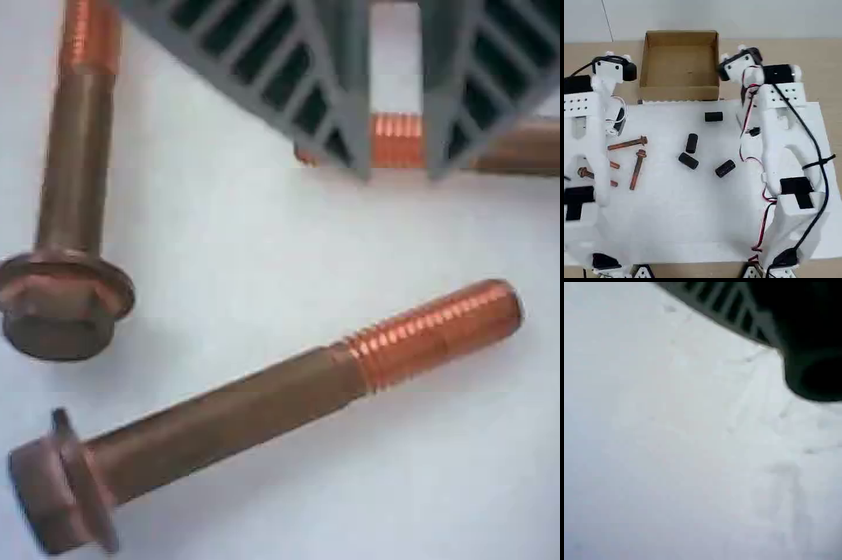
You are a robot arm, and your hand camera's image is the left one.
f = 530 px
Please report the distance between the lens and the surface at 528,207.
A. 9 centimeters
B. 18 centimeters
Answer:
B
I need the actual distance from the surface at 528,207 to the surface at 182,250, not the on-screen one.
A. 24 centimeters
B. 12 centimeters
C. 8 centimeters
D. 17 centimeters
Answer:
B
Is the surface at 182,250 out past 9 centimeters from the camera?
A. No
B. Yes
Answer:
B
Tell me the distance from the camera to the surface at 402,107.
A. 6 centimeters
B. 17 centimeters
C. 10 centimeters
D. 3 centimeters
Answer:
B
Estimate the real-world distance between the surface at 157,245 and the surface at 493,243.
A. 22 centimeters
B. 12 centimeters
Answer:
B
